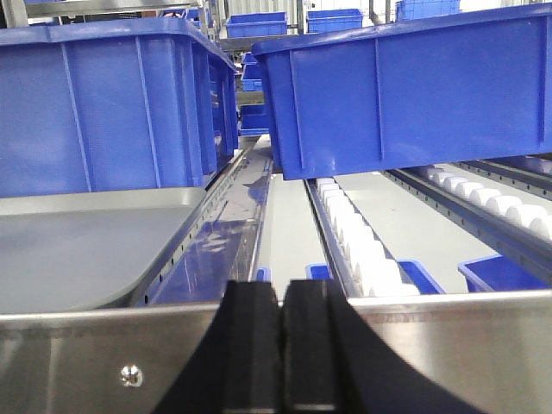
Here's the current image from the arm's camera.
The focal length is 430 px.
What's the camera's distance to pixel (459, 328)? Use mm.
153 mm

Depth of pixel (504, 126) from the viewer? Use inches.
21.3 in

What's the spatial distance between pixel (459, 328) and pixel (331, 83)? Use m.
0.407 m

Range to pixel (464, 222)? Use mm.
451 mm

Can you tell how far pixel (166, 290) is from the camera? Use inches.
8.8 in

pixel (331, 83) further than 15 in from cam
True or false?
true

